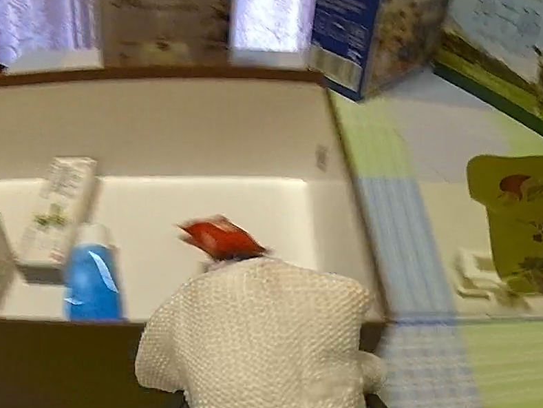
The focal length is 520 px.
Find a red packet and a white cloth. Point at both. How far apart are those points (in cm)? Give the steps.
Red packet: at (221, 239), depth ≈ 38.8 cm
White cloth: at (272, 387), depth ≈ 12.1 cm
Gap in the image plane ≈ 7.1 cm
Depth gap = 38.8 - 12.1 = 26.7 cm
Total distance = √(gap in the image plane² + depth gap²) = √(7.1² + 26.7²) = 27.6 cm
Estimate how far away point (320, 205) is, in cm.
40.5
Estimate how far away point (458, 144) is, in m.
0.57
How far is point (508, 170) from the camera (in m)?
0.15
